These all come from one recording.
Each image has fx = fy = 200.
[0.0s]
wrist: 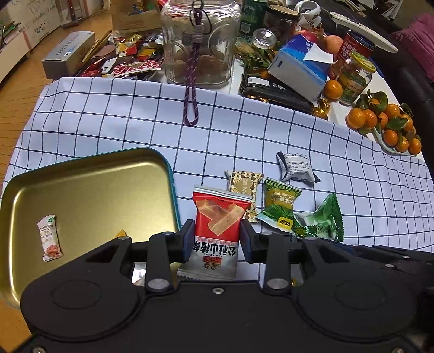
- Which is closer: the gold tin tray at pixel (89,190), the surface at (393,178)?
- the gold tin tray at pixel (89,190)
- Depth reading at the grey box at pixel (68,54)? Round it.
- 27cm
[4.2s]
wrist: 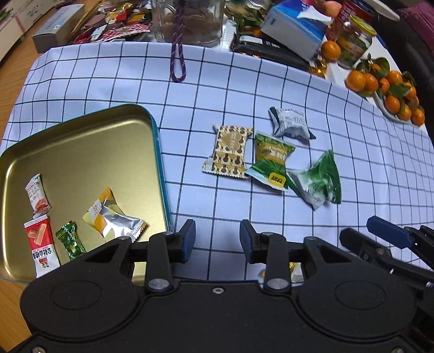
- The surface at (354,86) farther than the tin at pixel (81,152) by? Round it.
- 7cm
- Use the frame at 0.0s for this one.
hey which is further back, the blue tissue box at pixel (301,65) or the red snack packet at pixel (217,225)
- the blue tissue box
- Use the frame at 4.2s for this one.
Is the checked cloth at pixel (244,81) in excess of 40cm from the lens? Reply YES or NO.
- NO
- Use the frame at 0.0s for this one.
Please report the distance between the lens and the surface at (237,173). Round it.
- 27cm
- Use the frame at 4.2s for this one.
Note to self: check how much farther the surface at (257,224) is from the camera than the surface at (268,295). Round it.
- 17cm
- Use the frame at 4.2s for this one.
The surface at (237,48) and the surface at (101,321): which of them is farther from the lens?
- the surface at (237,48)
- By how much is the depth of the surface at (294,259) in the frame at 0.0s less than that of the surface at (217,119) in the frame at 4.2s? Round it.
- 18cm
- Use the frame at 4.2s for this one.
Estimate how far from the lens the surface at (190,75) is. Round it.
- 26cm
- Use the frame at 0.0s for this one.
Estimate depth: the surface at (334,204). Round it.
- 23cm
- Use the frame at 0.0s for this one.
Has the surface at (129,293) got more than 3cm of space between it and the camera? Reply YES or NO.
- YES
